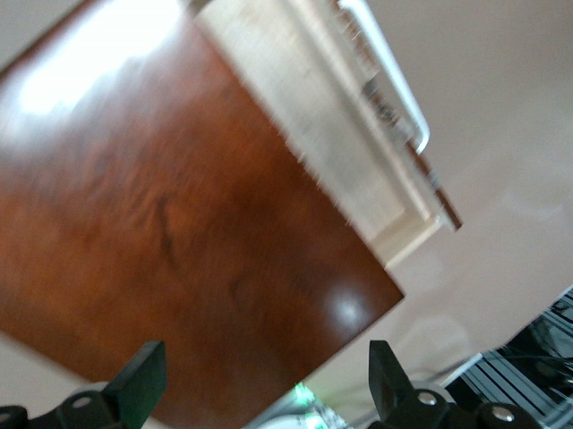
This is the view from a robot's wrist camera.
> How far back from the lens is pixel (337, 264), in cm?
31.2 cm
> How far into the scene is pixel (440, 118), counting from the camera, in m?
0.521 m
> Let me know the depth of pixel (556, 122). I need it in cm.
58.2 cm
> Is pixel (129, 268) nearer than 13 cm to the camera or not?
No
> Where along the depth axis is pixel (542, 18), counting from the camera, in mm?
508 mm
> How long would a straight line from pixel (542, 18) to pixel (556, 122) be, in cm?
17.2 cm
